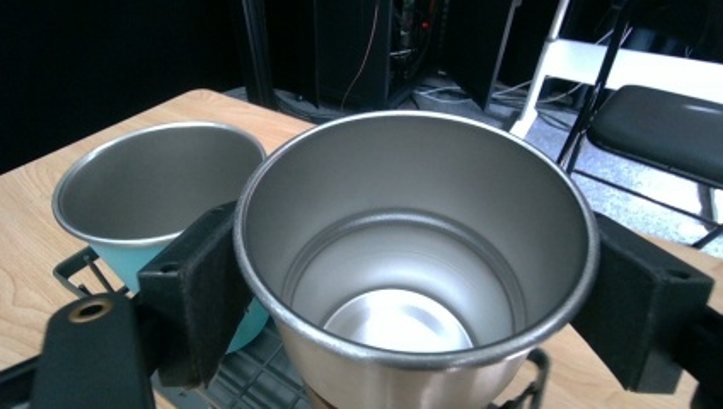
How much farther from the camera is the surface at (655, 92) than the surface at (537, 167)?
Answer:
approximately 36.0 in
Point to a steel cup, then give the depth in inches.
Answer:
(416, 247), 5.3 in
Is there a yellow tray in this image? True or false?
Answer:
false
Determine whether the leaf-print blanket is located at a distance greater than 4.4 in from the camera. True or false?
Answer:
not in frame
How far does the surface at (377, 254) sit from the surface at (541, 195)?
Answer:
approximately 2.5 in
